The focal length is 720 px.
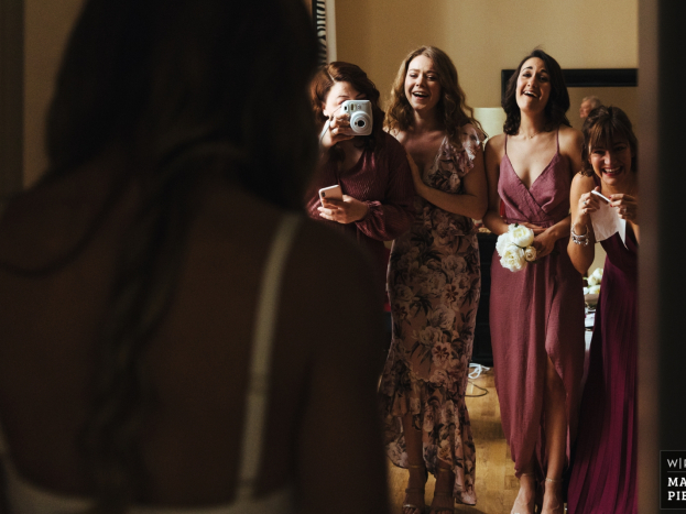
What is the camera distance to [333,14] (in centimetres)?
471

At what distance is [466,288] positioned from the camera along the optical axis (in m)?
2.27

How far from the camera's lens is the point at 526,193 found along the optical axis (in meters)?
2.27

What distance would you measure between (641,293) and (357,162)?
46.6 inches

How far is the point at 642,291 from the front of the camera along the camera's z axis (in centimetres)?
113

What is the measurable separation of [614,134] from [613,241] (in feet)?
0.97

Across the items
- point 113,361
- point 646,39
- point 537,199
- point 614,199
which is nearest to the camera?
point 113,361

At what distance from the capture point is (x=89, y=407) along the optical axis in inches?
23.0

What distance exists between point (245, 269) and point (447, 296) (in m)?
1.75

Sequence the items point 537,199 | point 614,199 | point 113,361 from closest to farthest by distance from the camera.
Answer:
point 113,361 → point 614,199 → point 537,199

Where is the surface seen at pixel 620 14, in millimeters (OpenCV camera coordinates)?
(1904, -1662, 4882)

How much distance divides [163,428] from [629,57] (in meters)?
5.03

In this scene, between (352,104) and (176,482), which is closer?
(176,482)

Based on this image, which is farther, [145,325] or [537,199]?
[537,199]

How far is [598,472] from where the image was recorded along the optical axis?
2.11m

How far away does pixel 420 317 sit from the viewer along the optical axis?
227 centimetres

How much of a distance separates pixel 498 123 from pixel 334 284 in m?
4.54

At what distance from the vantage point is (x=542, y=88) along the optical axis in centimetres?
229

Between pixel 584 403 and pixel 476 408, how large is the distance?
62.3 inches

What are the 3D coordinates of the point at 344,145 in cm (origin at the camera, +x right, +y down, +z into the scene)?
(0, -34, 222)

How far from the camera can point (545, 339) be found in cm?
225

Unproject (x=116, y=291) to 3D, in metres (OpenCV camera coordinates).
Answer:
(-0.18, 0.03, 0.56)

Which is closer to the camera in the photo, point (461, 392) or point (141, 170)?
point (141, 170)
